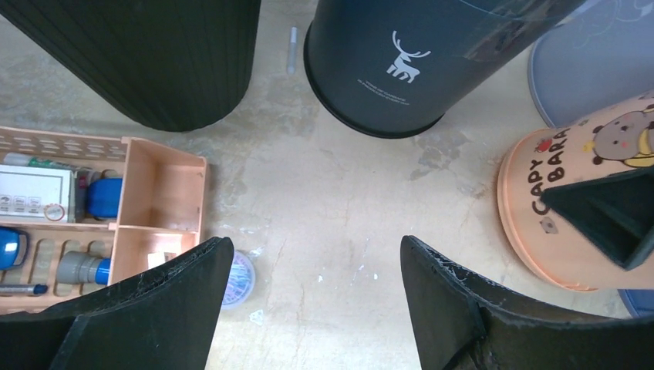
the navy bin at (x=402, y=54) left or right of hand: Right
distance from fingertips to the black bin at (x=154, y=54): 19 cm
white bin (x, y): White bin not found
